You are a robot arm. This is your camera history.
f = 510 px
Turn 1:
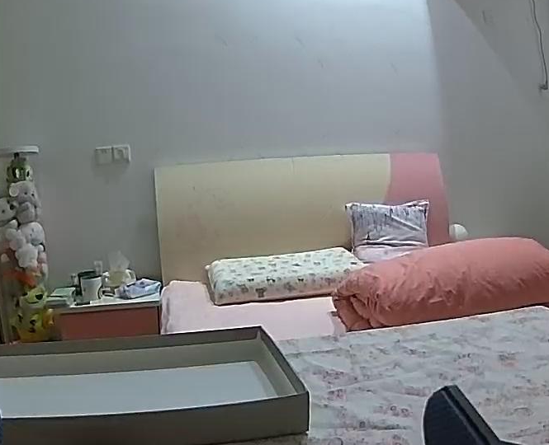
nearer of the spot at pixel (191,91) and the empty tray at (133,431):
The empty tray at (133,431).
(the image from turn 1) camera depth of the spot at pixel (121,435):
0.35 m.
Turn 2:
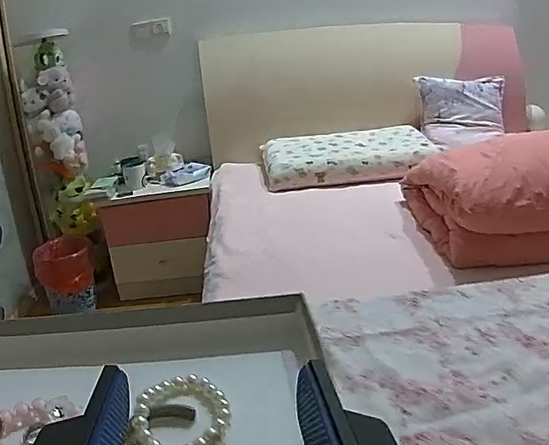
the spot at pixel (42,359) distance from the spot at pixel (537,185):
1.08 m.
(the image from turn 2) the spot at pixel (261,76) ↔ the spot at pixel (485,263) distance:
1.33 m.
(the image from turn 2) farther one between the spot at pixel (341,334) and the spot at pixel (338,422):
The spot at pixel (341,334).
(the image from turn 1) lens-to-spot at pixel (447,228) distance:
2.60 m.
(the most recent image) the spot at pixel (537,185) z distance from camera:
1.07 m.
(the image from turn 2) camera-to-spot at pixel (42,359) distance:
0.36 m.
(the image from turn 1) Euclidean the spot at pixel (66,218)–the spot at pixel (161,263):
0.52 m.
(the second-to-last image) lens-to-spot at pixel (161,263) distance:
2.38 m.
